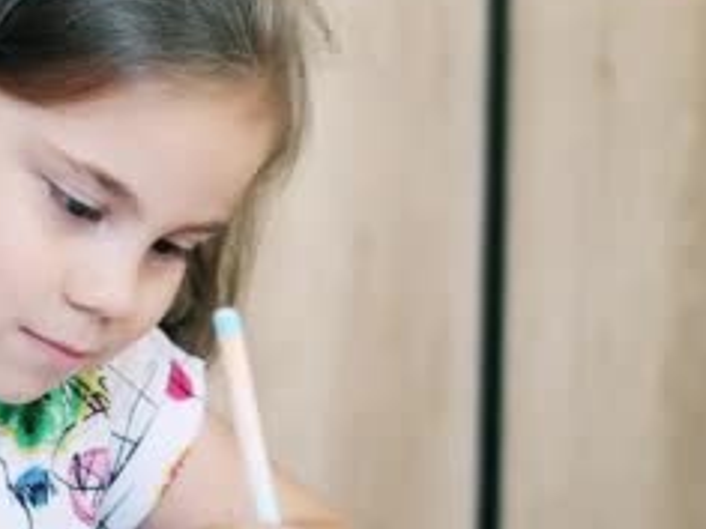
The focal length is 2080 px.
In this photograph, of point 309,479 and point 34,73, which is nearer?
point 34,73

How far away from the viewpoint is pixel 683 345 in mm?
2583

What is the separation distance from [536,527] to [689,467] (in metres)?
0.24

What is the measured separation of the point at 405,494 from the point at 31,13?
1.45 m

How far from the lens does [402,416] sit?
2342 millimetres

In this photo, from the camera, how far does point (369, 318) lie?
232 centimetres

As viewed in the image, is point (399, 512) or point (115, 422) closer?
point (115, 422)

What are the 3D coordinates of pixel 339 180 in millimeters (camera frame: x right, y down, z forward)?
(-15, -92, 2301)

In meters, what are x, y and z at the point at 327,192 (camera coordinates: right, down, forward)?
(-0.03, -0.08, 2.29)

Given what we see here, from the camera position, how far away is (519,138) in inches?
96.5

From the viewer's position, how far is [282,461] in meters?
2.25

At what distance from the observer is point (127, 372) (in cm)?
120

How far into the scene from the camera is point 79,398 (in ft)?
3.84

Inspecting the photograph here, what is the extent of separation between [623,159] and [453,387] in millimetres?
368

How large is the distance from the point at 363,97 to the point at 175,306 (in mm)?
1113

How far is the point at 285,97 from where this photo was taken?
1.03 m

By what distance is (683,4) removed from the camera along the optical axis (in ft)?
8.47

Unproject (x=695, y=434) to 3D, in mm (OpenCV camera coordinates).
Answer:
(421, 210, 2589)

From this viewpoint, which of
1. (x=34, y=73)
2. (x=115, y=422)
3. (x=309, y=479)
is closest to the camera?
(x=34, y=73)

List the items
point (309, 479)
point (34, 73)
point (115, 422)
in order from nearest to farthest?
point (34, 73) → point (115, 422) → point (309, 479)

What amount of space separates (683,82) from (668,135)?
71 millimetres

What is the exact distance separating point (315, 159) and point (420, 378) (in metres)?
0.28
